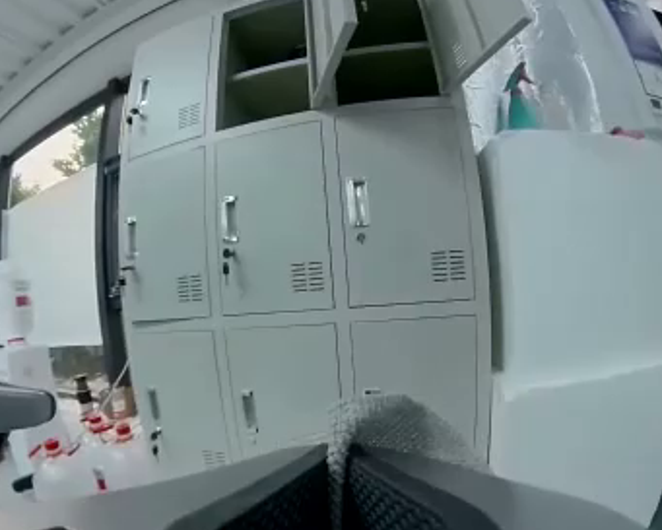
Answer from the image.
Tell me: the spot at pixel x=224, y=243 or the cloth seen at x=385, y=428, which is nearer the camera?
the cloth seen at x=385, y=428
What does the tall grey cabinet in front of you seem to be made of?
It seems to be made of painted metal.
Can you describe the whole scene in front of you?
A grey cabinet with several compartments stands in front of you, with two of its upper doors open and a piece of textured grey fabric at your gripper. To the left are a window and some pale containers with red caps. To the right are large white blocks with a green spray bottle behind or on top of them.
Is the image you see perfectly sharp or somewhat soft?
Somewhat soft
